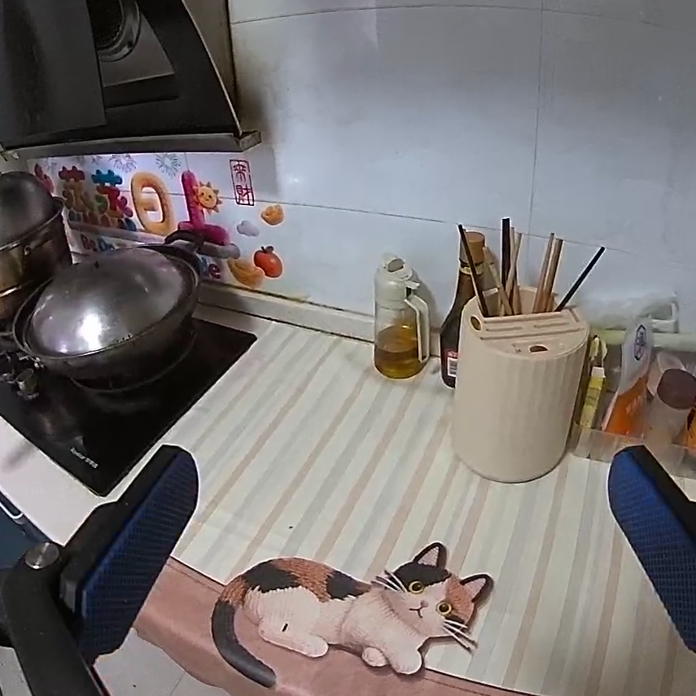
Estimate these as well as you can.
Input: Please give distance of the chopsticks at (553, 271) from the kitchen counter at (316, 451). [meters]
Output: roughly 0.373 m
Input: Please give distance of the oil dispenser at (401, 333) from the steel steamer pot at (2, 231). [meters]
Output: roughly 0.764 m
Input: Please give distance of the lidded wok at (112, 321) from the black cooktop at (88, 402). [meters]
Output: roughly 0.165 m
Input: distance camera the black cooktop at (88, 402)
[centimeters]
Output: The camera is 68.2 cm from the black cooktop at (88, 402).
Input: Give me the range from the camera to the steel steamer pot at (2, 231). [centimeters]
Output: Looks like 70.4 cm.
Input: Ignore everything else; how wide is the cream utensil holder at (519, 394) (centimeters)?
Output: Around 13.6 cm across.
